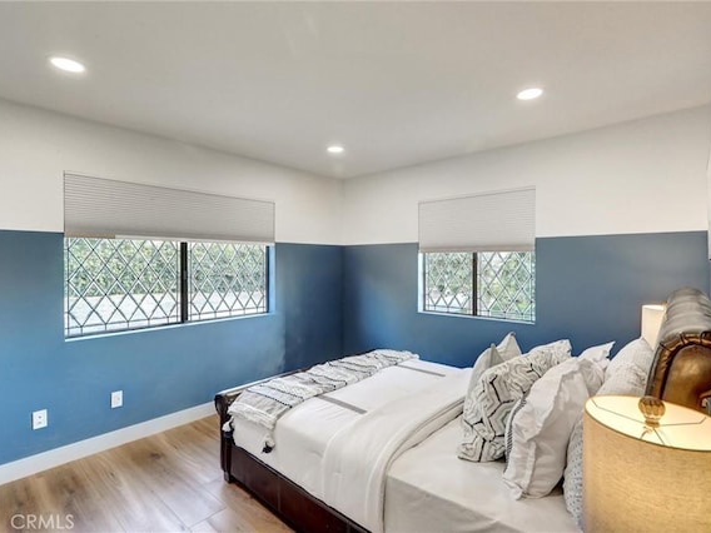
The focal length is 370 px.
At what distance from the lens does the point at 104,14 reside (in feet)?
5.27

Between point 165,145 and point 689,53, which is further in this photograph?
point 165,145

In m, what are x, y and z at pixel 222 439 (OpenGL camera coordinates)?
(-0.87, -1.14, -2.44)

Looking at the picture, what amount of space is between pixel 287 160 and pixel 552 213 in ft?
8.49

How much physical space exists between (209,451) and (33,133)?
258 centimetres

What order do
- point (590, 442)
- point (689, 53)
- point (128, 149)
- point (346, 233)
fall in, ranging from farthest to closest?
point (346, 233) > point (128, 149) > point (689, 53) > point (590, 442)

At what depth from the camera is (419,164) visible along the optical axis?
403 centimetres

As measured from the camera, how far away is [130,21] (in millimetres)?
1656

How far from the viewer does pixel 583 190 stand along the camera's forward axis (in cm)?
303

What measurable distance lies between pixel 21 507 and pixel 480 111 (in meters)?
3.84

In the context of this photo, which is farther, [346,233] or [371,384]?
[346,233]

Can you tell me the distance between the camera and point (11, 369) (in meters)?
2.47

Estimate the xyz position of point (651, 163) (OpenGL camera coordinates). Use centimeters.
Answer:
(217, 76, -273)

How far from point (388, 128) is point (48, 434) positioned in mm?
3354

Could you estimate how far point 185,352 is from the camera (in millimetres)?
3340

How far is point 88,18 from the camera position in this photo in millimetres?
1628

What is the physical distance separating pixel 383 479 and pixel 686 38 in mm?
2499

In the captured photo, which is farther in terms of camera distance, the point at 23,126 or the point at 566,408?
the point at 23,126

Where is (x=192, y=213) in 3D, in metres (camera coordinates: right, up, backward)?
(-1.48, 0.48, -3.38)

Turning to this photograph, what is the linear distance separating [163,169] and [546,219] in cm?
332

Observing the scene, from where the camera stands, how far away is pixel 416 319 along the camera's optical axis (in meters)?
4.08

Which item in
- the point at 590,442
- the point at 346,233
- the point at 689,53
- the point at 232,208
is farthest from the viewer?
the point at 346,233

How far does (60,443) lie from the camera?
8.73 ft
